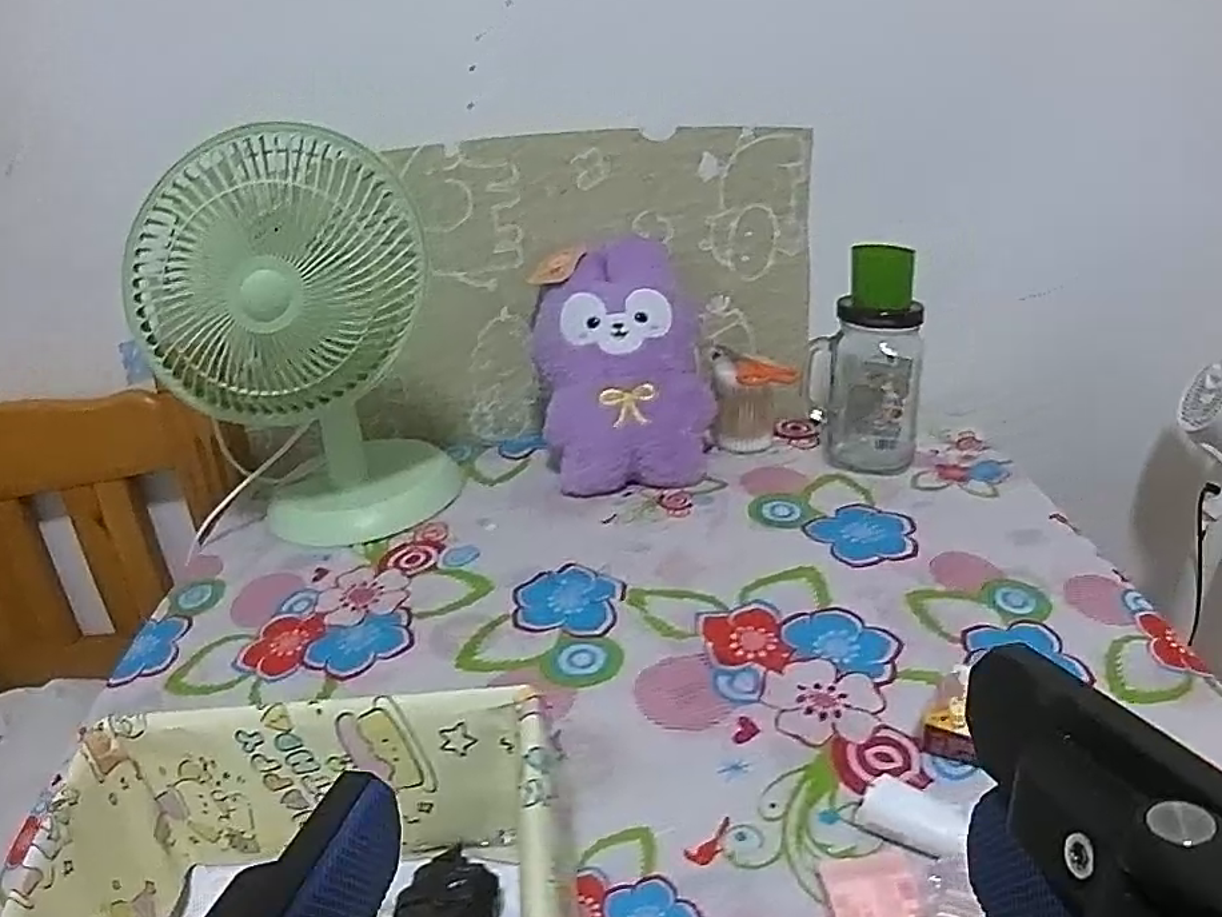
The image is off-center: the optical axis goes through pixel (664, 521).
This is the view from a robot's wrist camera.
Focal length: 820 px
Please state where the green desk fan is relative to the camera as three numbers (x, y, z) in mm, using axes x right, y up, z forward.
(-259, 186, 457)
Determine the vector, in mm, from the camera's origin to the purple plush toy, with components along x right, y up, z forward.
(-39, 115, 642)
